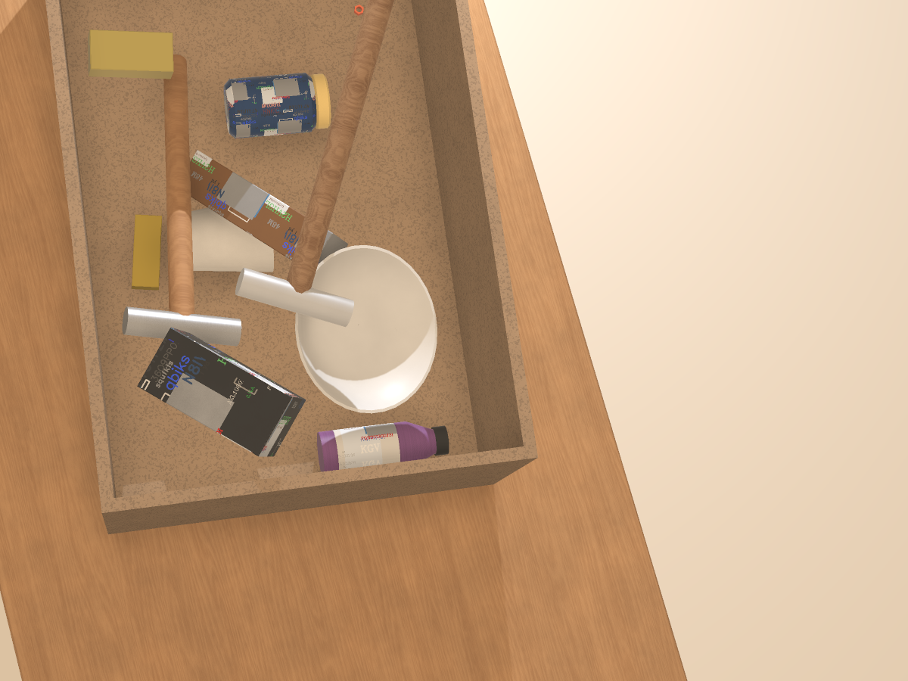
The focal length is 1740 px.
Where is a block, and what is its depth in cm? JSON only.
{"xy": [147, 252], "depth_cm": 179.7}
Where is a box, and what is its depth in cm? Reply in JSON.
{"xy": [221, 393], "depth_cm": 157.6}
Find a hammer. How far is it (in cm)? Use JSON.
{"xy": [179, 234], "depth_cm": 170.8}
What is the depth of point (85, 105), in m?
1.832
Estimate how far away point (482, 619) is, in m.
1.799
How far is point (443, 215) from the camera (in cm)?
187.4
